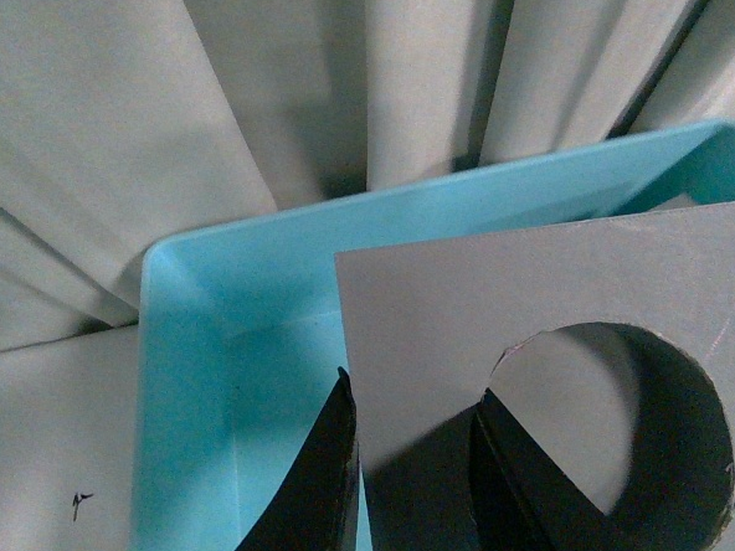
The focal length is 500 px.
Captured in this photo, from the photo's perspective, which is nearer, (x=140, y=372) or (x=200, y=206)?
(x=140, y=372)

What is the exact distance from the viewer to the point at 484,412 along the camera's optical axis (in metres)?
0.085

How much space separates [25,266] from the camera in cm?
25.4

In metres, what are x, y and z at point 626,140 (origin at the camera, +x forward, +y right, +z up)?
(0.257, 0.133, 0.069)

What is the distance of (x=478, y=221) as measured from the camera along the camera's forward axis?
28.6 cm

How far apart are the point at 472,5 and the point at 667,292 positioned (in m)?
0.141

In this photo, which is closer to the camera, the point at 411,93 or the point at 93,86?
the point at 93,86

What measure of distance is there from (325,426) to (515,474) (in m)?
0.030

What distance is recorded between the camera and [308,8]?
0.185 meters

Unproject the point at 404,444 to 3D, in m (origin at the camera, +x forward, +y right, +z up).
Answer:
(0.088, 0.007, -0.030)

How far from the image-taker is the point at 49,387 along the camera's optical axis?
1.075 ft

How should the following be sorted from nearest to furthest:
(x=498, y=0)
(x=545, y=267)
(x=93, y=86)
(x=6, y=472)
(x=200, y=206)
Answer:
(x=545, y=267) < (x=93, y=86) < (x=498, y=0) < (x=200, y=206) < (x=6, y=472)

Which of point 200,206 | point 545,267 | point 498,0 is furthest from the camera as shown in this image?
point 200,206

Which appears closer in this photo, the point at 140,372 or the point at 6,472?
the point at 140,372

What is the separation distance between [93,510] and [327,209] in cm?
22.5

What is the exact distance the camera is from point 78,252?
0.802ft

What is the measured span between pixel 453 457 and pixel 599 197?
0.249m

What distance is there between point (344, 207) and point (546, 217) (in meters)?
0.127

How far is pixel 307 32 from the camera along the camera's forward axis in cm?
19.3

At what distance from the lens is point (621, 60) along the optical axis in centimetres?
22.0

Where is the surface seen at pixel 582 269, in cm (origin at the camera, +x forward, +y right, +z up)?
(9.6, 4.1, 0.1)

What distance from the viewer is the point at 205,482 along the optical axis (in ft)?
0.807

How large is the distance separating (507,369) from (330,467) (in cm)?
4.9
